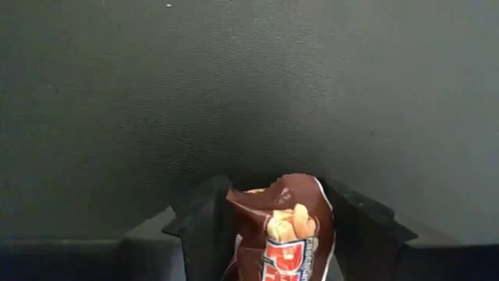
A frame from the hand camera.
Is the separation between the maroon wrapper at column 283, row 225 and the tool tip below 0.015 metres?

nope

